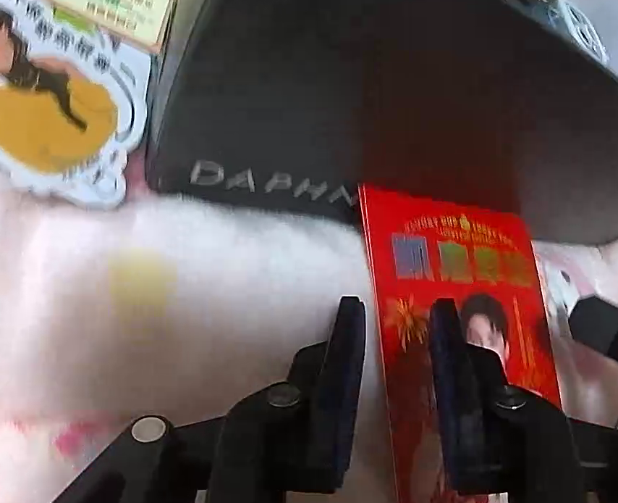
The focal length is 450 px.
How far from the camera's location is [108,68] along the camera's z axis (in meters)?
0.11

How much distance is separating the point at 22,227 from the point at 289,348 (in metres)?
0.08

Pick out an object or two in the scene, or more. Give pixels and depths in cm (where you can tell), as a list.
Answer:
- cartoon-girl fan (14,74)
- red envelope (407,377): 11.7 cm
- black box (398,103)

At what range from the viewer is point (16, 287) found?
91mm

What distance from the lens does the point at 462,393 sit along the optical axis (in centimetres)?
8.1

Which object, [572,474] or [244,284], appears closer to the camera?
[572,474]

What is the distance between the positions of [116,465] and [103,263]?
52 millimetres

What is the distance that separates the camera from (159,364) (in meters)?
0.10

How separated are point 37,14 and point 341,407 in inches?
5.09

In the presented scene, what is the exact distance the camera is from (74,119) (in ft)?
0.34

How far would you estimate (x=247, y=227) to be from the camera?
12.3 centimetres

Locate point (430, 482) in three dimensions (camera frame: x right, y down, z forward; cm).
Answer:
(3.1, 6.6, 11.1)

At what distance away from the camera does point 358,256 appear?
0.14 metres

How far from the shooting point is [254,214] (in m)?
0.12

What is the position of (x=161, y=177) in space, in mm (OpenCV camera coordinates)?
(-39, -18, 110)

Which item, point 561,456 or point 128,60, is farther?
point 128,60

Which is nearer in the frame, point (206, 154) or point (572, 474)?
point (572, 474)

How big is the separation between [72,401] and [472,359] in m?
0.09
